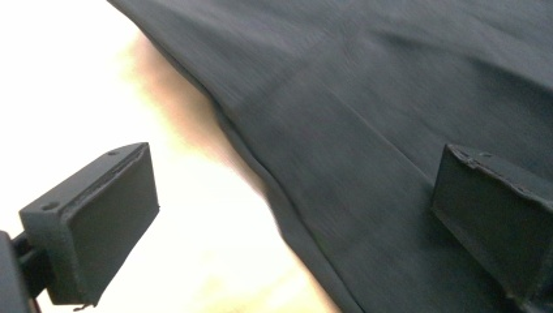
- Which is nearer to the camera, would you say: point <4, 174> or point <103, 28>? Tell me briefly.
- Point <4, 174>, it seems.
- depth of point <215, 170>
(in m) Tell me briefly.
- About 0.141 m.
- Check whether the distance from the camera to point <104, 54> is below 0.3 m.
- Yes
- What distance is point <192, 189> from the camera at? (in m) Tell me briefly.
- 0.139 m.
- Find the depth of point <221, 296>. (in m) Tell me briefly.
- Somewhere near 0.119 m.
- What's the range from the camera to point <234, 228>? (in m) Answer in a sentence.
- That's 0.131 m.
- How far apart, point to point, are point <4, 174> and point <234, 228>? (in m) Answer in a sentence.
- It's about 0.124 m.
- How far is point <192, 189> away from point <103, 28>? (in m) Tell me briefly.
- Roughly 0.134 m in a straight line.
